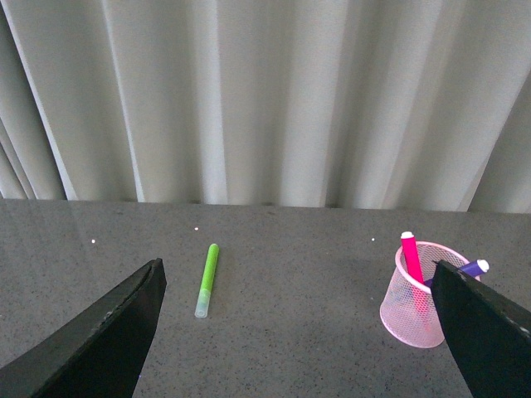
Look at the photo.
Please report the left/right offset of the purple pen at (478,267) from the gripper. [centimeters] The arm's lateral step to align the jaws with the purple pen at (478,267) is 22.6cm right.
